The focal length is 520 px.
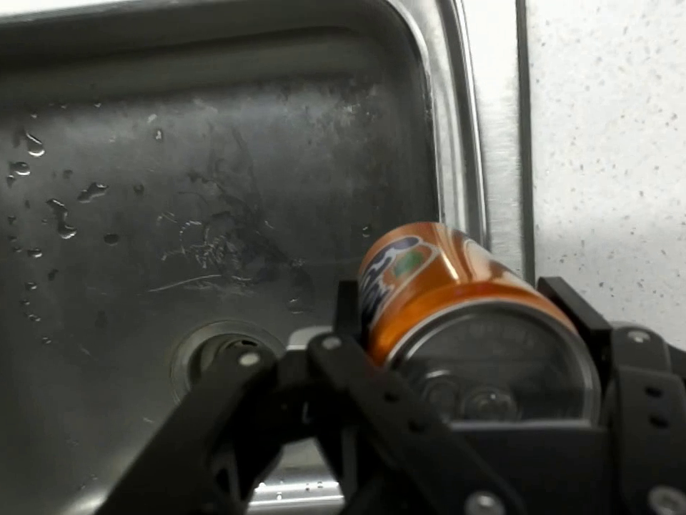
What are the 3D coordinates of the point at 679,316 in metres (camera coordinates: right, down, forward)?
(0.193, 0.034, 0.296)

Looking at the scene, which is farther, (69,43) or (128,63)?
(128,63)

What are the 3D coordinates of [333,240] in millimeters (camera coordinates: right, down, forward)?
(-7, -13, 408)

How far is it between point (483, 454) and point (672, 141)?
256 millimetres

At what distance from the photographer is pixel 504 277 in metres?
0.140

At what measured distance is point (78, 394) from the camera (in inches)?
17.78

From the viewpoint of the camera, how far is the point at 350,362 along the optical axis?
0.380 feet

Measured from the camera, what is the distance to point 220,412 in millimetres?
99

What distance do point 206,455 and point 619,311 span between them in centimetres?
27.6

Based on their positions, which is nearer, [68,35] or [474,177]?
[474,177]

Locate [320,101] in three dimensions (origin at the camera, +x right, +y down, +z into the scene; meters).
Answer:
(-0.016, -0.114, 0.383)

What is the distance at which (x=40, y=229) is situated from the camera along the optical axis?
16.47 inches

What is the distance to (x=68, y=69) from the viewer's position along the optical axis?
0.380 m

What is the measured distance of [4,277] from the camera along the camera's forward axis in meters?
0.422

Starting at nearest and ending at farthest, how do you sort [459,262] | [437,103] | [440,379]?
[440,379]
[459,262]
[437,103]

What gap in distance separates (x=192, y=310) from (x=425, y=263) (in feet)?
1.046

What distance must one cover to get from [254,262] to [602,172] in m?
0.258

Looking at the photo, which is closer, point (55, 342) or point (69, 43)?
point (69, 43)

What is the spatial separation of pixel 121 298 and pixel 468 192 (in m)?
0.299

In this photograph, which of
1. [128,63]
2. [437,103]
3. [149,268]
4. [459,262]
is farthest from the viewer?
[149,268]

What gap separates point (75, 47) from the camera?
34.3 centimetres

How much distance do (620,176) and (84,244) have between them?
15.10 inches

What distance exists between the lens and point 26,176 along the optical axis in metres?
0.409
